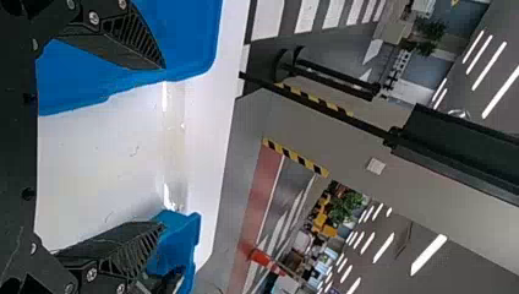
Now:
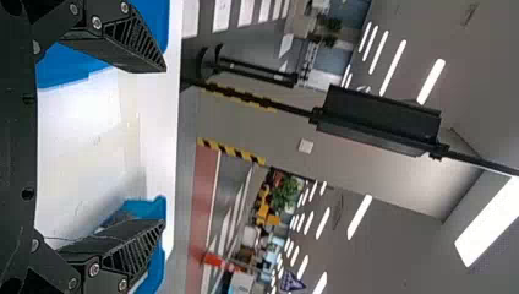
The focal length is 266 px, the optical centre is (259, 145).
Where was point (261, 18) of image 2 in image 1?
[349, 22]
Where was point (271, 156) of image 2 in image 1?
[334, 170]
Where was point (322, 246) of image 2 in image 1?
[379, 273]
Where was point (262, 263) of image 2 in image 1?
[310, 272]
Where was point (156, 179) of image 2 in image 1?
[196, 190]
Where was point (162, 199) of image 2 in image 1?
[197, 215]
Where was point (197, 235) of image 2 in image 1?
[249, 230]
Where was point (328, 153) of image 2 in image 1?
[401, 178]
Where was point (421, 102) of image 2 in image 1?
out of view
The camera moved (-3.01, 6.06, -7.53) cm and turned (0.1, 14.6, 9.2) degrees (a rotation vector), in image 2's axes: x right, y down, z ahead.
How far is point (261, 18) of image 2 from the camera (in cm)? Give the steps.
In image 1: (349, 22)
Lens distortion: small
Without the rotation = (349, 22) rotated by (-0.1, -14.6, -9.2) degrees = (259, 21)
Disparity in y = 21 - 18 = 3 px, too small to triangulate
Depth by eye ~ 394.5 cm
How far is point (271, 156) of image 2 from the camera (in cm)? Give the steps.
In image 1: (334, 170)
Lens distortion: small
Without the rotation = (334, 170) rotated by (-0.1, -14.6, -9.2) degrees = (268, 163)
Disparity in y = 163 - 156 = 7 px, too small to triangulate
Depth by eye ~ 279.1 cm
